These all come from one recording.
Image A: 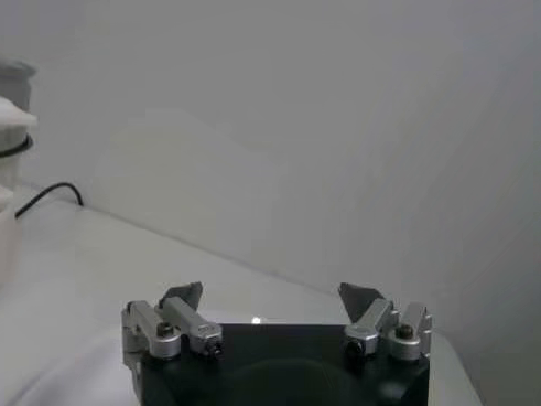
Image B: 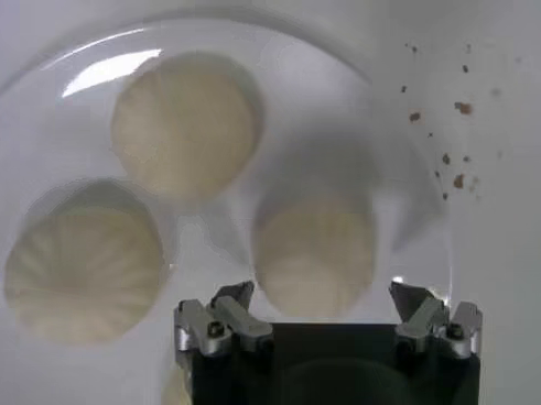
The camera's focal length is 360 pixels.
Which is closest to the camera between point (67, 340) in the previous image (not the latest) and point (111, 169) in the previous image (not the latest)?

point (67, 340) in the previous image (not the latest)

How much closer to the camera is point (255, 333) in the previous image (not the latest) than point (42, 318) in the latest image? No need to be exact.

64 mm

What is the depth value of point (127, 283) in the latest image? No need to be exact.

232 mm

